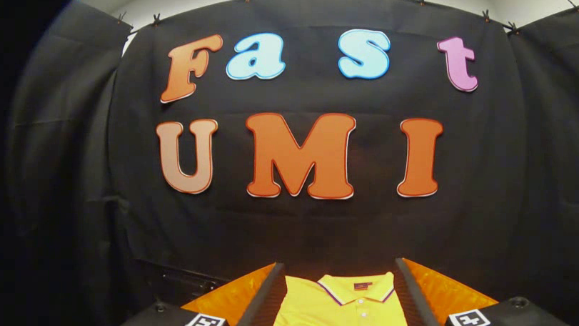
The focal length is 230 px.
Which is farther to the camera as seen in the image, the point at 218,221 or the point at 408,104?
the point at 218,221

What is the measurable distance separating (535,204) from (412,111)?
84.8 centimetres

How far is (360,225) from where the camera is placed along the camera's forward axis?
2.542ft

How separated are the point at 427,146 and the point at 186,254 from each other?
1.141 meters

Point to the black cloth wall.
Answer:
[556, 190]

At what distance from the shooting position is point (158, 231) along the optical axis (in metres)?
0.920

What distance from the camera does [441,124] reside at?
2.338 ft

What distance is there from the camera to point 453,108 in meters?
0.702

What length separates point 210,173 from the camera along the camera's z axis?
838 millimetres

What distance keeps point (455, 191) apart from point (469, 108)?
0.404 m

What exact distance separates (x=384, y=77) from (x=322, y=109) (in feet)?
0.887

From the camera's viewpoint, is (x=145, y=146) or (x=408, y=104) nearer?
(x=408, y=104)

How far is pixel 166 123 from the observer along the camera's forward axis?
34.00 inches

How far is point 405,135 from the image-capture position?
2.402 feet

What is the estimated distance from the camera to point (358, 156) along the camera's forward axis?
29.86 inches

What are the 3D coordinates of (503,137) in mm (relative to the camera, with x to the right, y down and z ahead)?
(910, -135, 665)

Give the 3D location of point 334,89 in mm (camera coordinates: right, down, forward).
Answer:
(148, -298, 759)
